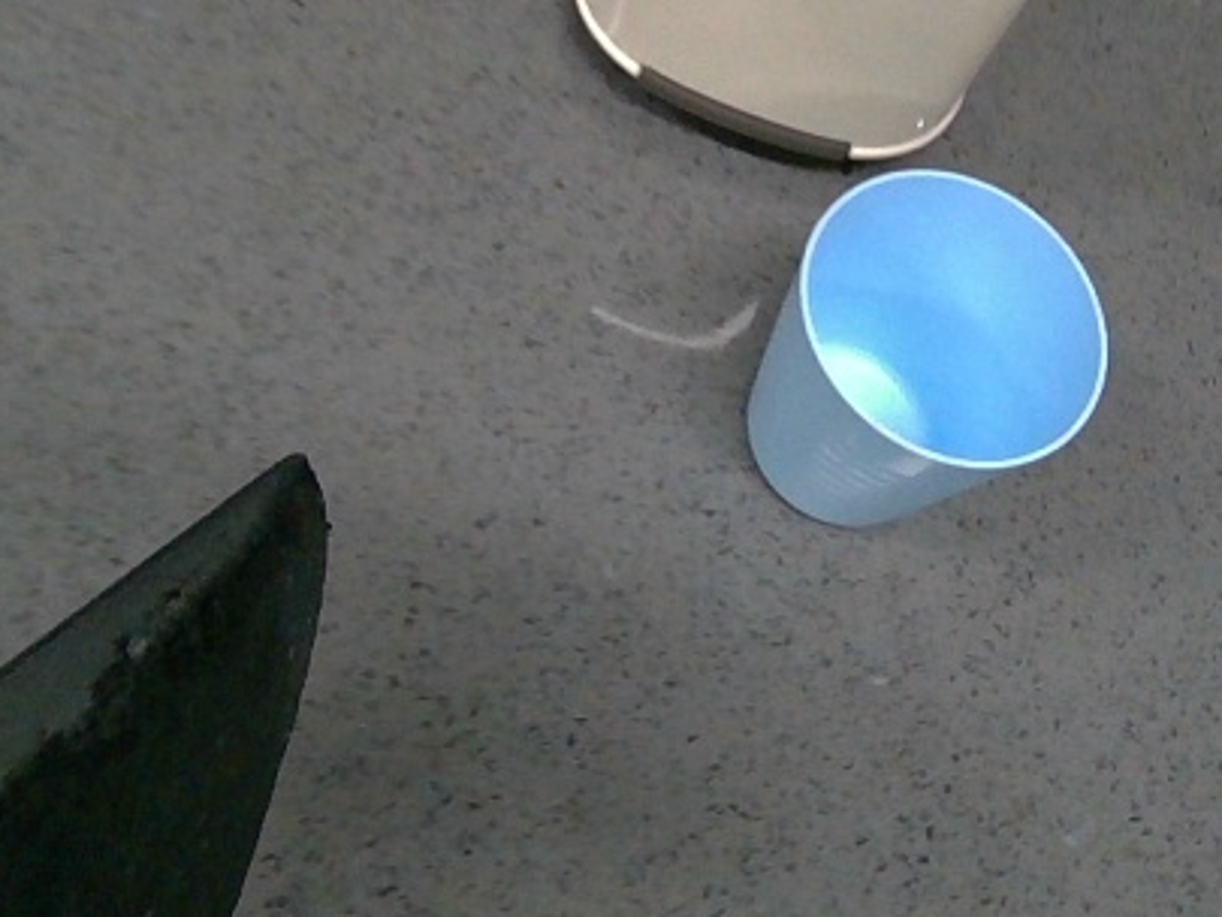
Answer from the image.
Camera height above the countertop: 306 mm.
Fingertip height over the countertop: 214 mm.
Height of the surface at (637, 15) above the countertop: 41 mm.
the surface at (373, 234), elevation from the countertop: 0 mm.
